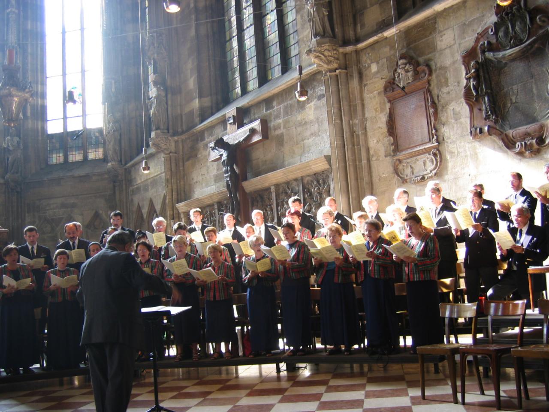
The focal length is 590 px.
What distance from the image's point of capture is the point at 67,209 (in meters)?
19.7

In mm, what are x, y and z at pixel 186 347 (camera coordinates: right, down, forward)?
(-1148, 1856, 7770)

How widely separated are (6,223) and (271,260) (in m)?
15.0

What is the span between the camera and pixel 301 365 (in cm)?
742

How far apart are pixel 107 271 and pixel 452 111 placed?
6564 mm

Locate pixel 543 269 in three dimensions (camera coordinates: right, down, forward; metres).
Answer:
(2.42, 0.57, 5.34)

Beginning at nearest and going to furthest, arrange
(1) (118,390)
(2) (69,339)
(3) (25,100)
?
(1) (118,390)
(2) (69,339)
(3) (25,100)

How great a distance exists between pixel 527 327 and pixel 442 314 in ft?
4.71

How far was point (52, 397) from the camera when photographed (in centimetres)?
698

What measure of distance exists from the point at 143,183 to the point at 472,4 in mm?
11810

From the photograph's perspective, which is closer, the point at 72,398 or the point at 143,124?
the point at 72,398

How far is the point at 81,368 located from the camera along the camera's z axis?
805cm

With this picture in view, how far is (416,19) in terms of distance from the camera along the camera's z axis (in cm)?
997

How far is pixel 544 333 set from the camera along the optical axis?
15.4 feet

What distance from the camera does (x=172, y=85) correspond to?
16.3 metres

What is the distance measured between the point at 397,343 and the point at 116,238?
3.27 m

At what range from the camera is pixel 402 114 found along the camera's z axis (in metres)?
10.2

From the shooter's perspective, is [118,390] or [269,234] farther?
[269,234]

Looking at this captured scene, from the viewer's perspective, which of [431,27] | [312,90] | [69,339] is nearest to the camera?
[69,339]

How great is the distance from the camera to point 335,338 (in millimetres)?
6727

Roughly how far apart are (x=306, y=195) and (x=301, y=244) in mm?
4869

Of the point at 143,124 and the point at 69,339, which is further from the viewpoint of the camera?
the point at 143,124

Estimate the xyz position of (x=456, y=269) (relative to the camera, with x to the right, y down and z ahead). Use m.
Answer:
(2.18, 0.76, 7.11)
